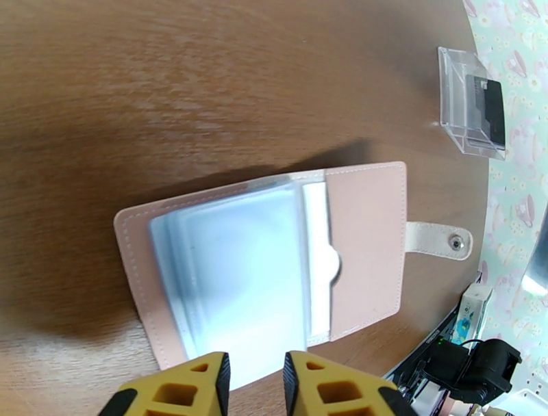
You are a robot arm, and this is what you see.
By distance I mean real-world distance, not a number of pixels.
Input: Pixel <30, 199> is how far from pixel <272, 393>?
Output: ~16.9 centimetres
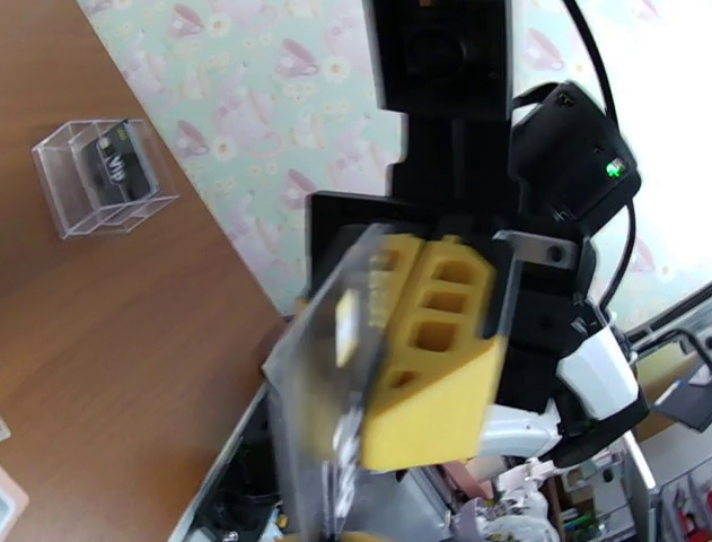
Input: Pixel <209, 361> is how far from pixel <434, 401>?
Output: ~39.9 centimetres
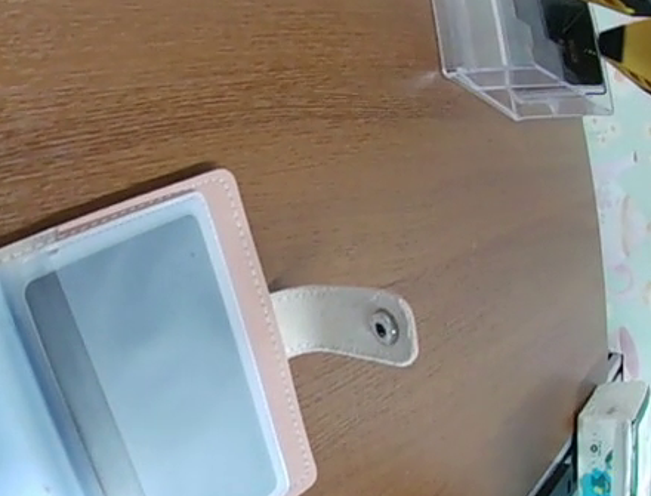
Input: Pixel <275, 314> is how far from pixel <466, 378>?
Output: ~13.0 centimetres
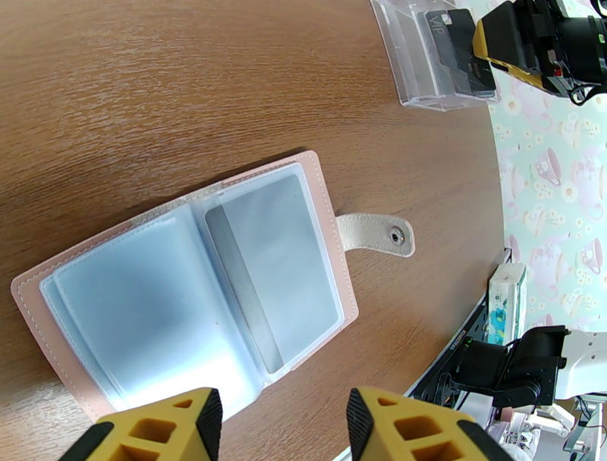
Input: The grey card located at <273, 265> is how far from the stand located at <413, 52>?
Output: ~23.2 centimetres
